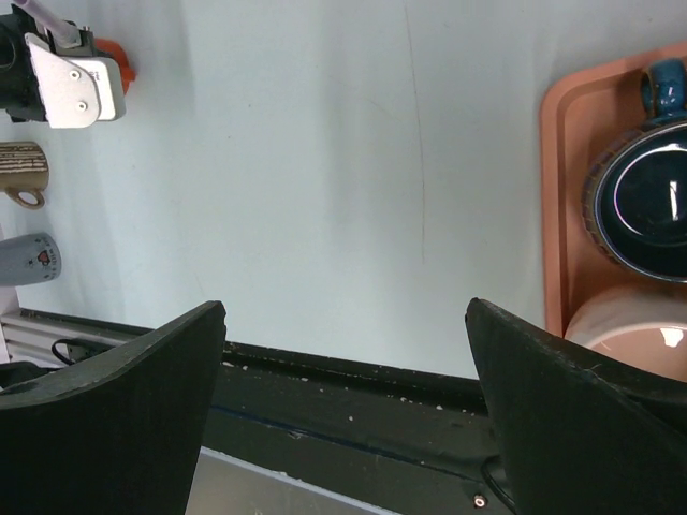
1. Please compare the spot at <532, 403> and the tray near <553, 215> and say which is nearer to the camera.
the spot at <532, 403>
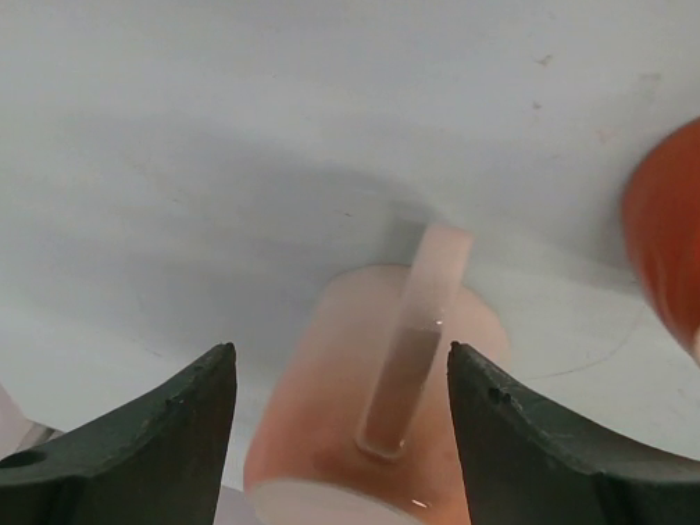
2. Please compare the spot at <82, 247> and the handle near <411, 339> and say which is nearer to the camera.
the handle near <411, 339>
